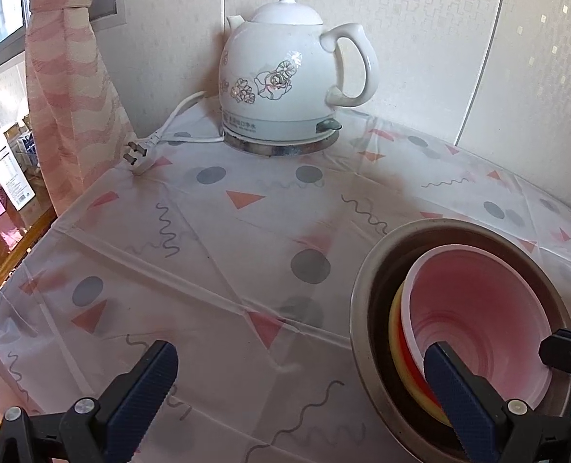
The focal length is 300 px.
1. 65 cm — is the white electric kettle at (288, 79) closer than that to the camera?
yes
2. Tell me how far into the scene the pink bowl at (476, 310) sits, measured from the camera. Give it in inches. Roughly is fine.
7
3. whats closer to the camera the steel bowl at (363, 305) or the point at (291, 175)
steel bowl at (363, 305)
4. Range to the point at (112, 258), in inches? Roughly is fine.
9
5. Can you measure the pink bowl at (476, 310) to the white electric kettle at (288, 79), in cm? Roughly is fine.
27
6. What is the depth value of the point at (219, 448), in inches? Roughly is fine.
5
